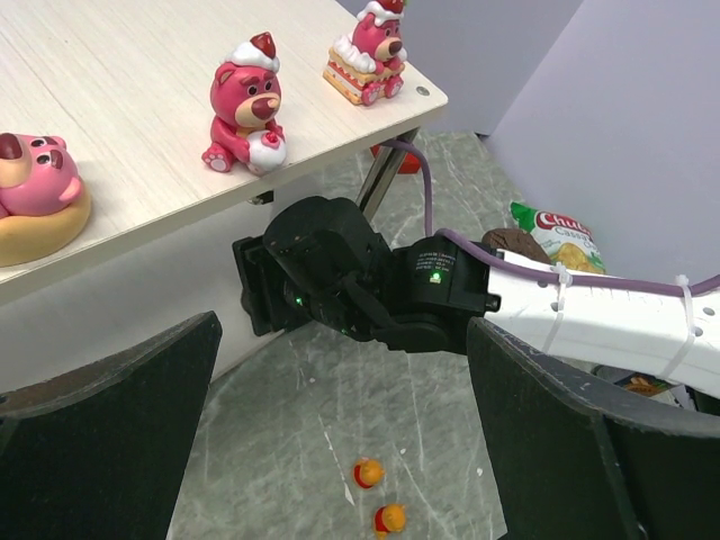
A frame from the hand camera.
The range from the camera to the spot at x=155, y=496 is 0.105 meters.
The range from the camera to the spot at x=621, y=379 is 0.655 meters.
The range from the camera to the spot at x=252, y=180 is 0.244 meters.
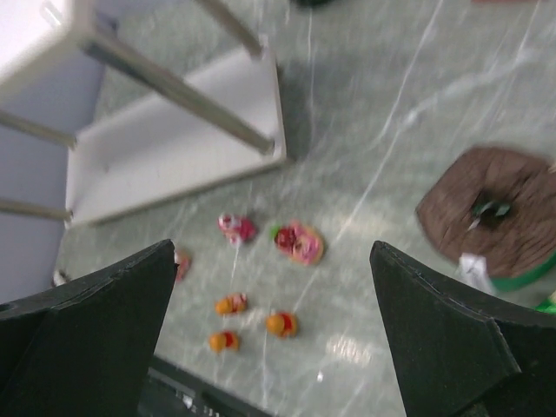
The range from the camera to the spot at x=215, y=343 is 0.480 meters.
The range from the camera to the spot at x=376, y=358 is 0.418 meters.
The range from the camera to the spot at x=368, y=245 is 0.447 meters.
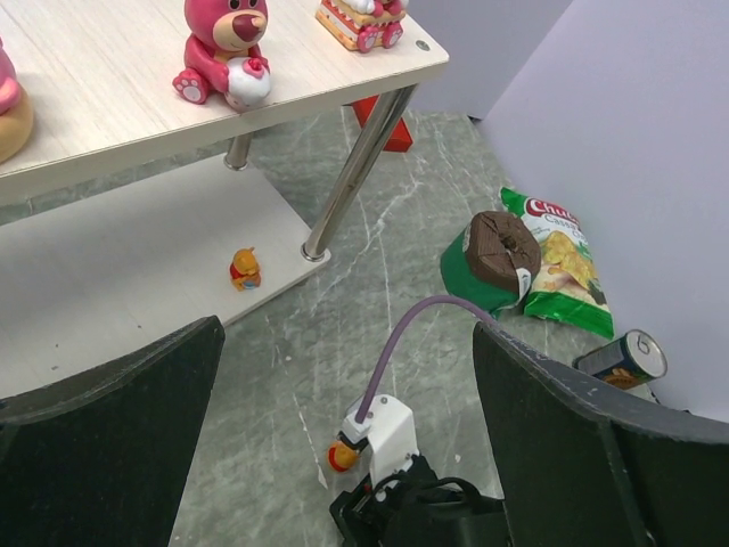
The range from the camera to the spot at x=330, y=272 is 0.627 meters.
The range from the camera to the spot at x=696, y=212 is 0.701 meters.
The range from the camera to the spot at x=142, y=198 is 0.499 meters.
